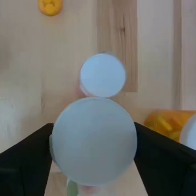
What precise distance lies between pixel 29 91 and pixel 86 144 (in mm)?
93

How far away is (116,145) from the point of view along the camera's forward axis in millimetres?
90

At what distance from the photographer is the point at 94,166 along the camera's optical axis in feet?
0.287

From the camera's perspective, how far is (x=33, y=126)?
0.154 m

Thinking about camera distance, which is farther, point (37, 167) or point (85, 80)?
point (85, 80)

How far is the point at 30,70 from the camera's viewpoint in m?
0.155

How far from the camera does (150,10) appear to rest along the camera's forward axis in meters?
0.178

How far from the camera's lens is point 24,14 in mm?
155

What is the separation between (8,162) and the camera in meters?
0.057

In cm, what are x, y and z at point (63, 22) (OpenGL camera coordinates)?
(-3.2, 7.1, -16.2)

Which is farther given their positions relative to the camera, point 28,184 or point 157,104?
point 157,104

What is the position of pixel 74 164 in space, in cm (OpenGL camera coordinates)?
(-1.2, -3.3, -8.6)

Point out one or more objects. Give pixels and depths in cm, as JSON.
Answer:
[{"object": "big cap", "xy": [92, 141], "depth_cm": 8.8}]

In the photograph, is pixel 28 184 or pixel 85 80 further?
pixel 85 80

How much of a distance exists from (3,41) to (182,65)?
6.74 inches

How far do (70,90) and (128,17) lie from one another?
0.292 ft

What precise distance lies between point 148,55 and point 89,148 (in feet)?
0.401

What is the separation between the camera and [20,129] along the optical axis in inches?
5.99
